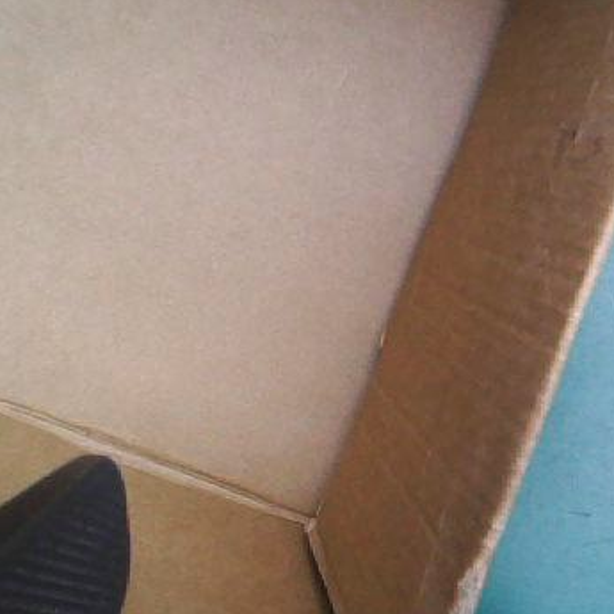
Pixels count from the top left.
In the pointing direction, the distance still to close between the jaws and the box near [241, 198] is 15.8 cm.
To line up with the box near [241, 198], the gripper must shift left.
